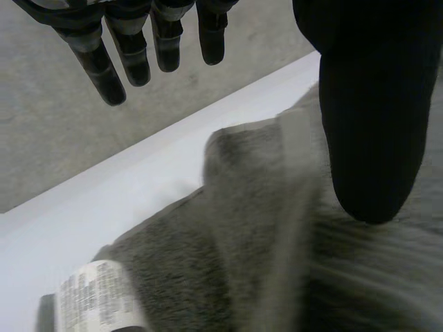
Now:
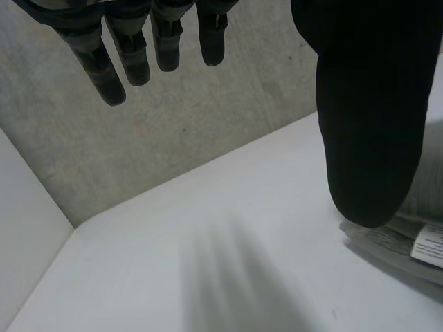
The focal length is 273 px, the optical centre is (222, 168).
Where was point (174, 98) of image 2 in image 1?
[54, 105]
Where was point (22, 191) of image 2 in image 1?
out of view
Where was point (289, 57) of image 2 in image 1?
[191, 69]
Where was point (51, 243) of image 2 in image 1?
out of view
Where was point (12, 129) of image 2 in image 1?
out of view
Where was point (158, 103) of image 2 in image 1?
[31, 109]
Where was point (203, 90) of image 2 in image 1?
[91, 97]
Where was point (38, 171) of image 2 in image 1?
out of view
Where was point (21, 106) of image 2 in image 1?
out of view
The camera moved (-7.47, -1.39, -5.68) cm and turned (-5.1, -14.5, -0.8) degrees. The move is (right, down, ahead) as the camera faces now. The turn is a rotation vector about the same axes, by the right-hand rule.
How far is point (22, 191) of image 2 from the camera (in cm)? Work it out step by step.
Match in image 1: out of view, so can't triangulate
Depth by eye ~ 56.4 cm
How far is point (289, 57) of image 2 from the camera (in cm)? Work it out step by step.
Match in image 1: (191, 69)
Lens distortion: small
Without the rotation = (191, 69) rotated by (5.1, 14.5, 0.8) degrees = (262, 40)
Shift in x = 262 - 289 = -27 px
Pixels from centre = 262 - 222 = 40 px
Depth = (focal length * move right - pixels from centre * move ahead) / shift = (273 * (-7.47) - 40 * (-5.68)) / (-27) = (-2039.31 - (-227.2)) / (-27) = -1812.11 / (-27) = 67.1 cm
